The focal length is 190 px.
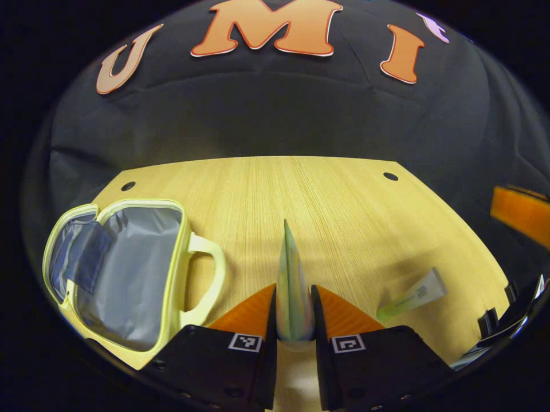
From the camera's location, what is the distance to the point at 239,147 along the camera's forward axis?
23.02 inches

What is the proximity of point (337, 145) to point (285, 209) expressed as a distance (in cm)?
38.2

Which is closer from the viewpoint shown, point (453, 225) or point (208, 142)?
point (453, 225)

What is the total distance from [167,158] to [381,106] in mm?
787

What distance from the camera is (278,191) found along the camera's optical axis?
1.473 ft

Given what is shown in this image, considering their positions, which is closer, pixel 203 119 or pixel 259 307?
pixel 259 307

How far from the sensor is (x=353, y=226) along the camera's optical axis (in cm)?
34.5

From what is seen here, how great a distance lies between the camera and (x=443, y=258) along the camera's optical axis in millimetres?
249

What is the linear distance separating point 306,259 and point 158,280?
248 millimetres

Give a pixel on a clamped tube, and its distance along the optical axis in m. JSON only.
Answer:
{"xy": [290, 286], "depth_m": 0.105}

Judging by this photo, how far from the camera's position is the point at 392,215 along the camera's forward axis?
1.219 ft

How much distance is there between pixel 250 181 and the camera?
492 mm

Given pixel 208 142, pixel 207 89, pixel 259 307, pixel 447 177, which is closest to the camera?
pixel 259 307

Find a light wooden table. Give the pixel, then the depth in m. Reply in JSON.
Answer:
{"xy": [325, 200], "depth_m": 0.421}

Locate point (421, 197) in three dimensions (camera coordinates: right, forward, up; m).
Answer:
(0.460, 0.442, 0.035)

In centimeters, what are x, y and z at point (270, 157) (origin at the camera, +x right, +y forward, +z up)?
(-1.8, 63.1, 19.8)

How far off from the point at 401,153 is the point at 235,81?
2.331 feet

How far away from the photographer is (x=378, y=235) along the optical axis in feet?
1.05

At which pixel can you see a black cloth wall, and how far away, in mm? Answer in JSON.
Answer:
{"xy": [285, 109], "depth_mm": 479}

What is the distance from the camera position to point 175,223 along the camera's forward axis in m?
0.31
